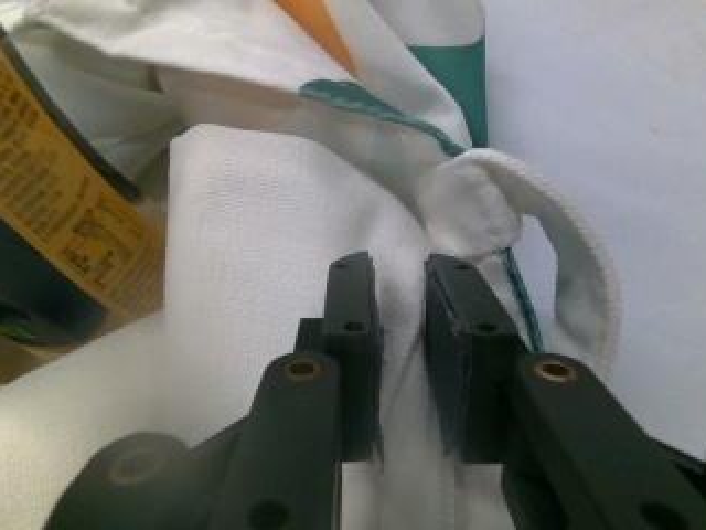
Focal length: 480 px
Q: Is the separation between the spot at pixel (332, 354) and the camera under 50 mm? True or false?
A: false
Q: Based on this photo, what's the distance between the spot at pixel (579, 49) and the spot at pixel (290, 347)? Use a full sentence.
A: The distance separating the spot at pixel (579, 49) and the spot at pixel (290, 347) is roughly 198 mm.
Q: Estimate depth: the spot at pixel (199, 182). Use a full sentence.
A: From where the picture was taken, the spot at pixel (199, 182) is about 100 mm away.
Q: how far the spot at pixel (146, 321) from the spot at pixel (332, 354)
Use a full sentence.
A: The segment joining the spot at pixel (146, 321) and the spot at pixel (332, 354) has a length of 80 mm.
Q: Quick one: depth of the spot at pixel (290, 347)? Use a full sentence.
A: In camera coordinates, the spot at pixel (290, 347) has a depth of 91 mm.
